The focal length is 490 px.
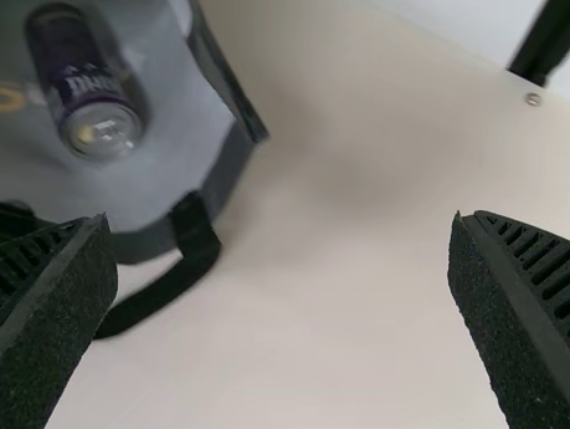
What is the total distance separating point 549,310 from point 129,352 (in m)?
0.345

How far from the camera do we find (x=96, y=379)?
36.6 centimetres

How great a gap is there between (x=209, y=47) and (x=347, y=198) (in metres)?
0.187

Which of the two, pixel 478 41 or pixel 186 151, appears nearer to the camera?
pixel 186 151

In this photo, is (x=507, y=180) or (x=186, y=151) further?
(x=507, y=180)

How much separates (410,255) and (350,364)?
0.098 meters

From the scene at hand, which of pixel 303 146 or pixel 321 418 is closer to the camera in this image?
pixel 321 418

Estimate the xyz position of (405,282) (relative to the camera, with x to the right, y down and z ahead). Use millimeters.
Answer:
(96, 54, 383)

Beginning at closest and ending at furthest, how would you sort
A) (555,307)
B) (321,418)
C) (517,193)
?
(555,307), (321,418), (517,193)

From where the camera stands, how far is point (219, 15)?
0.492 metres

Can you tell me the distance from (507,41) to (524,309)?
1.400 feet

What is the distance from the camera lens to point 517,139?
0.426 meters

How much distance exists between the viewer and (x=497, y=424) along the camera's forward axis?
34.2 centimetres

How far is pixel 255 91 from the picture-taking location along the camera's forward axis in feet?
1.495

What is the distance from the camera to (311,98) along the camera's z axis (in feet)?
1.478

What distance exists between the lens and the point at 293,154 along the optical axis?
0.429m

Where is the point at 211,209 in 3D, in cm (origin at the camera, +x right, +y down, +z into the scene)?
(-4.7, -0.3, 32.2)

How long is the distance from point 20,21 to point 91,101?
16.6cm

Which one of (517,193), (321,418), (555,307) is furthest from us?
(517,193)

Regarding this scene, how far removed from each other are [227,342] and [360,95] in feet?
0.815

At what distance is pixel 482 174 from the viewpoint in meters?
0.415

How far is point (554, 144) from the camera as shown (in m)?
0.423

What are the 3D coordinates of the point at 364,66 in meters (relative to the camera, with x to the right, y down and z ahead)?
(0.077, -0.143, 0.462)
